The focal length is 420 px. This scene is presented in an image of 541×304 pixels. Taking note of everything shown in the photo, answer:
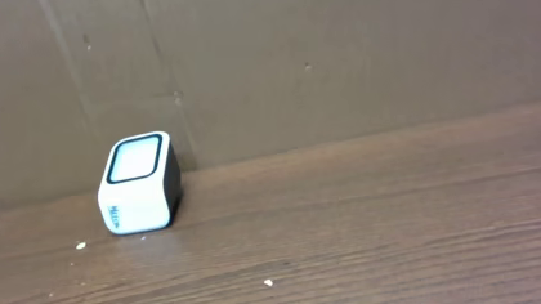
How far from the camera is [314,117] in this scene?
627 millimetres

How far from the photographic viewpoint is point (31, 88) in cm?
61.1

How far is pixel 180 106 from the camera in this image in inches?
24.48

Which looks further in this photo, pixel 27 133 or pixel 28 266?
pixel 27 133

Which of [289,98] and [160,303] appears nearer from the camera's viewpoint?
[160,303]

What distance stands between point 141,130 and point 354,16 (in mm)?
347

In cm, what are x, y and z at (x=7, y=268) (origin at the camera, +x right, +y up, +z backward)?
(-34.7, -15.3, -50.0)

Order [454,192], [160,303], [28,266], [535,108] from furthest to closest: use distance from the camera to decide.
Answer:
[535,108] → [28,266] → [454,192] → [160,303]

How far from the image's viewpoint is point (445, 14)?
1.861ft

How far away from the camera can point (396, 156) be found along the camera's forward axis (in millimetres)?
552

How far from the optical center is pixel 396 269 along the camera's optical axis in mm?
365

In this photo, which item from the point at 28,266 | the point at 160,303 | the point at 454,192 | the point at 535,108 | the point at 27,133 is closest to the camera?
the point at 160,303

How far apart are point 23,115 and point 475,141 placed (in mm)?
650

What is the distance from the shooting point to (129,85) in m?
0.61

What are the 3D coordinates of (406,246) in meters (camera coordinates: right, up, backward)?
(0.120, -0.086, -0.391)

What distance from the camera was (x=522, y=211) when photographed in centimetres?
40.4

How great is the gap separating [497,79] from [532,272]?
0.34m

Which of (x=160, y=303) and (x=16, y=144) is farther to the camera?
(x=16, y=144)

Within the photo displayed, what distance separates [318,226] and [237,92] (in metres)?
0.25

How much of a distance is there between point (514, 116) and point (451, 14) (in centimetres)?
15.2

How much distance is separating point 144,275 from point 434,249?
0.930 ft

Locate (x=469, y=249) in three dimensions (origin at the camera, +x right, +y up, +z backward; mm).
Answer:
(166, -83, -372)

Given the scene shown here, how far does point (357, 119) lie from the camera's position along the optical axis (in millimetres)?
627
